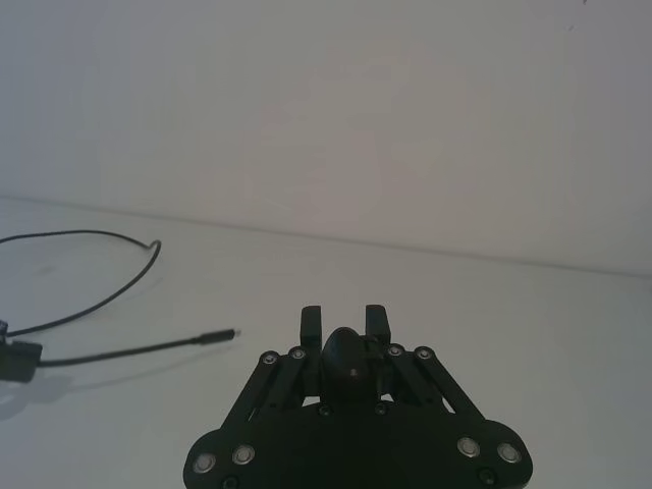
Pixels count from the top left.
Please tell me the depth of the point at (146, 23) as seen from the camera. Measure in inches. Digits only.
21.3
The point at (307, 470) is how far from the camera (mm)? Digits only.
95
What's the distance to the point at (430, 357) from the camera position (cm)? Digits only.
14.5
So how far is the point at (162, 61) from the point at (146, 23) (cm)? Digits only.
5.0
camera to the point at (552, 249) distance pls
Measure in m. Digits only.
0.546
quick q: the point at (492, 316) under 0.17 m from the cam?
nope
